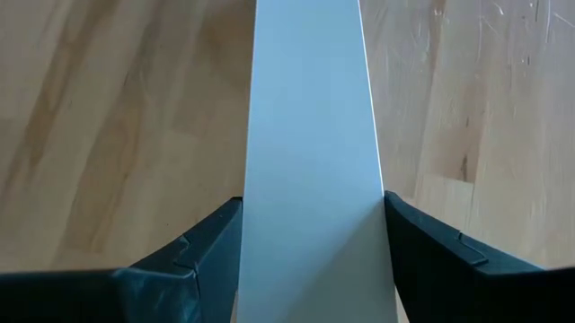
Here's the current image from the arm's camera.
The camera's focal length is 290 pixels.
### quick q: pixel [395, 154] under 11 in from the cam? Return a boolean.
true

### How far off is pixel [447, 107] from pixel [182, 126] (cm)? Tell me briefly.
Measured point to point, pixel [182, 126] and pixel [447, 107] are 19.1 cm apart.

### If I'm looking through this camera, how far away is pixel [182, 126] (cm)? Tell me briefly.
From the lens, pixel [182, 126] is about 19.6 cm away.

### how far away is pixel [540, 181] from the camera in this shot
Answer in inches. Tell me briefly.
The camera is separated from pixel [540, 181] by 8.4 in.

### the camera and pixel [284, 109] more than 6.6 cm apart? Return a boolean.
true

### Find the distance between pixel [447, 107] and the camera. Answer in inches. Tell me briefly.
In this image, the depth of pixel [447, 107] is roughly 8.4 in.

